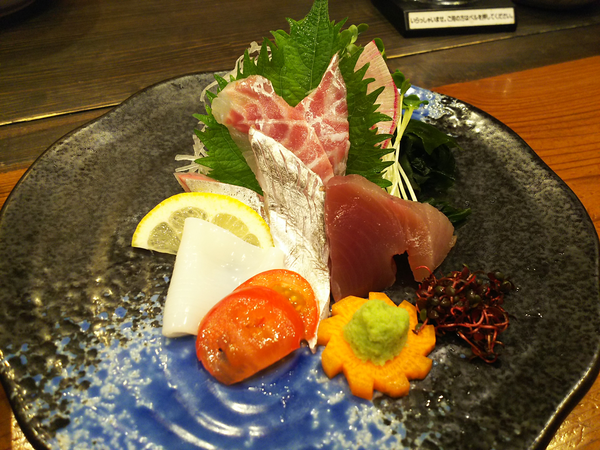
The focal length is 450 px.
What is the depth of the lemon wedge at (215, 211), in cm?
17.2
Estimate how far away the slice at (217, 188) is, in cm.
18.1
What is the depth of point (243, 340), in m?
0.14
